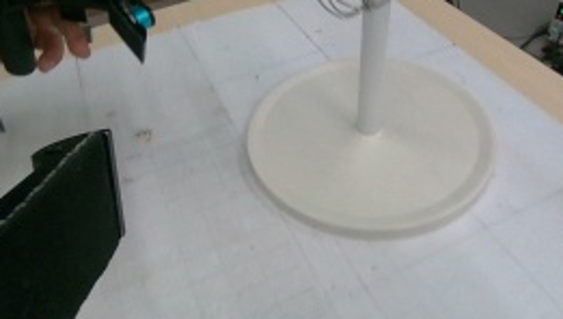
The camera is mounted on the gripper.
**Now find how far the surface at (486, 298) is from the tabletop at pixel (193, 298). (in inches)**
7.5 inches

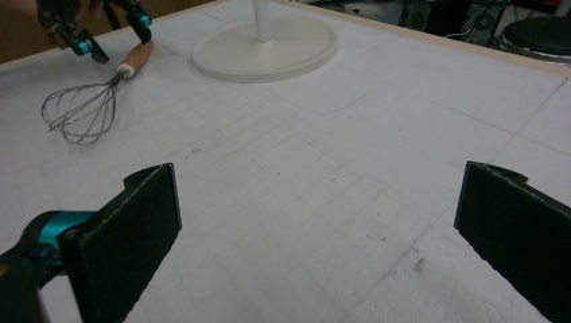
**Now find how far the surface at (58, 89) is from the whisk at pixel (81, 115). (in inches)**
3.8 inches

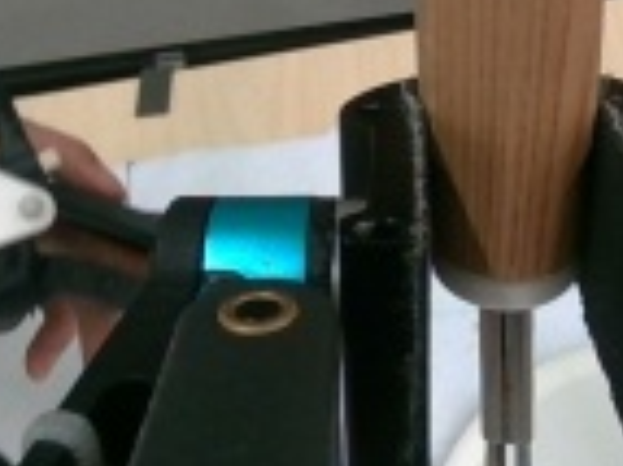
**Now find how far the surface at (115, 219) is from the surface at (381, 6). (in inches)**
56.0 inches

